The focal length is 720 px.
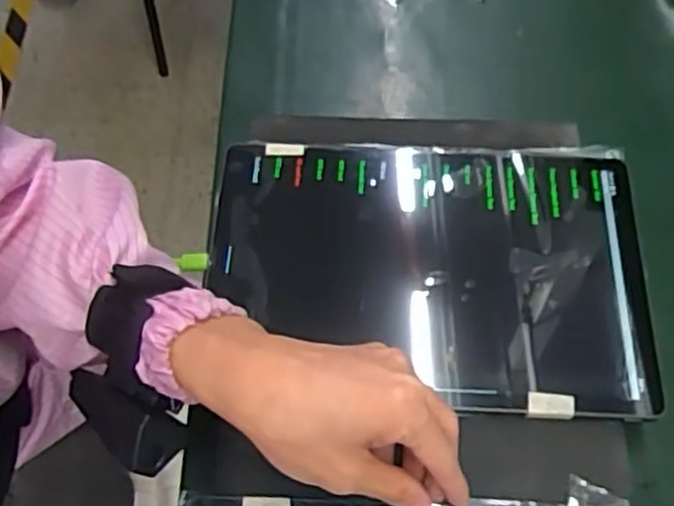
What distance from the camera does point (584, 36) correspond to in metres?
0.556

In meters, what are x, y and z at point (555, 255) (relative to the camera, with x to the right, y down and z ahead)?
(0.127, 0.001, 0.416)

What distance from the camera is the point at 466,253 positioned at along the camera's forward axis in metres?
0.421

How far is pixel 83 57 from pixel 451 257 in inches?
50.44

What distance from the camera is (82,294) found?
0.358 meters

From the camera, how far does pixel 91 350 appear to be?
36.4cm

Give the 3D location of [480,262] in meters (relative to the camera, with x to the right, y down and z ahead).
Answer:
(0.084, 0.006, 0.417)

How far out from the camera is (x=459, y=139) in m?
0.470

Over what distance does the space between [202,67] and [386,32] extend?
0.966 metres

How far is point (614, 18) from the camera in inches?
22.03

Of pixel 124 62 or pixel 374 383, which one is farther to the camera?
pixel 124 62

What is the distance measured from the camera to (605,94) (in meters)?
0.533

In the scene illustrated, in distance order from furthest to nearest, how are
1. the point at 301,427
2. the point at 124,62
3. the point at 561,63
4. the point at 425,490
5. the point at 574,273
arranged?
1. the point at 124,62
2. the point at 561,63
3. the point at 574,273
4. the point at 425,490
5. the point at 301,427

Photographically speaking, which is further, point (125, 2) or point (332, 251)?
point (125, 2)

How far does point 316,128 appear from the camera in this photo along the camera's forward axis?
1.548 feet

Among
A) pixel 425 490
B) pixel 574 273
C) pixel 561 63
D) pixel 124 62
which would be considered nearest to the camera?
pixel 425 490

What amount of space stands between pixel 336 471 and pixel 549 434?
133mm

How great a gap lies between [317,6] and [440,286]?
28.0 cm

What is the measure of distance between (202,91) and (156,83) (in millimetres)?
103

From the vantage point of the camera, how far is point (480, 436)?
0.381 m

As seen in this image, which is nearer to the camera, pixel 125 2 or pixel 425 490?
pixel 425 490

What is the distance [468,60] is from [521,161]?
0.134 meters

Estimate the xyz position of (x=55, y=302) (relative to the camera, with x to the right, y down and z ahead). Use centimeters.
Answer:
(-14.0, 2.4, 35.9)
